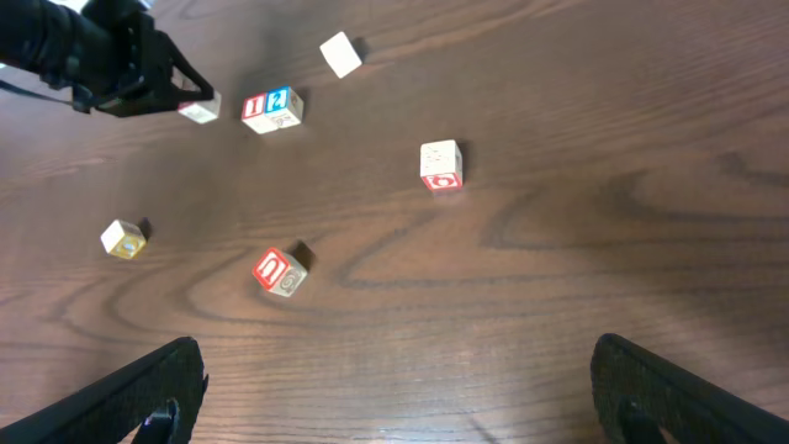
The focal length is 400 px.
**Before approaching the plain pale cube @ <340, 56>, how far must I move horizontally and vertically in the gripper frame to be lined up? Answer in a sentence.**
The sideways and vertical offset from the gripper's axis to the plain pale cube @ <340, 56> is 2.2 in left and 2.1 in up.

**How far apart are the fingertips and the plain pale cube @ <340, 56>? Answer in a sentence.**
The separation between the fingertips and the plain pale cube @ <340, 56> measures 15.8 in.

